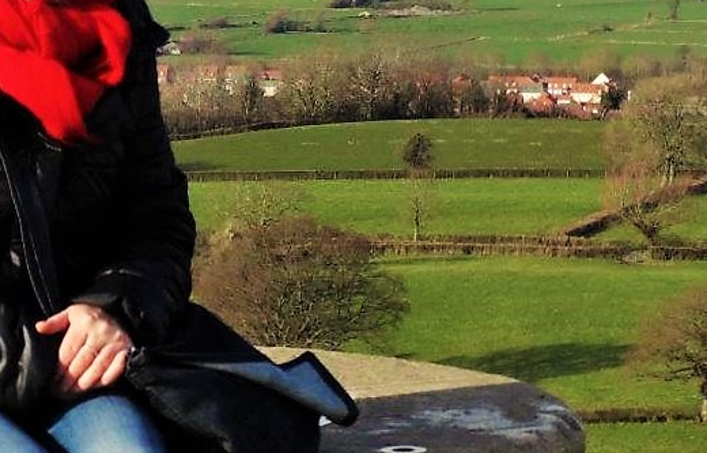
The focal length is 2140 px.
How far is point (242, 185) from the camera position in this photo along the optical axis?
2329 inches

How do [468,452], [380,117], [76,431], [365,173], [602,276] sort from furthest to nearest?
[380,117] → [365,173] → [602,276] → [468,452] → [76,431]

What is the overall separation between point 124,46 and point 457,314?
44026 millimetres

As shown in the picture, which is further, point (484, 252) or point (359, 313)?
point (484, 252)

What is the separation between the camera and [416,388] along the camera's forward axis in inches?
313

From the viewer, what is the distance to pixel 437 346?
46.6m

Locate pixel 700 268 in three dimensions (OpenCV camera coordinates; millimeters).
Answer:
(9073, 1096, 56275)

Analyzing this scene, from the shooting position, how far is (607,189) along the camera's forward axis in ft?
204

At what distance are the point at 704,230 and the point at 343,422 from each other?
54678 mm

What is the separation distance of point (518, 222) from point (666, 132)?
696 cm

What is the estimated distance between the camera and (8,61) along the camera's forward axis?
5.93 metres

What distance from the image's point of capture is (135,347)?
600 cm

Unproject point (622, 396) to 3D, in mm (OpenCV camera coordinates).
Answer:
(5474, 3462, 43973)

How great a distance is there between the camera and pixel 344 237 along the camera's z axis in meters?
46.9

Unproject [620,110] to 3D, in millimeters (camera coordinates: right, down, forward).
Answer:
(8848, -3832, 71136)

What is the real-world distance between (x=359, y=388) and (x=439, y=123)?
227 feet

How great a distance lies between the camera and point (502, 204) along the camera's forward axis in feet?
204

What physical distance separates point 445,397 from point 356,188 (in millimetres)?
55431

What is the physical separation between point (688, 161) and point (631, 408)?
79.7ft

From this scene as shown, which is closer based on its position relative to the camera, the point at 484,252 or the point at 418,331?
the point at 418,331

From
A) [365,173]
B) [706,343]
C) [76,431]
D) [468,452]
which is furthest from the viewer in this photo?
[365,173]

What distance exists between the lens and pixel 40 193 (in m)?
6.05

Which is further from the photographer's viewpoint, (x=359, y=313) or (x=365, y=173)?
(x=365, y=173)
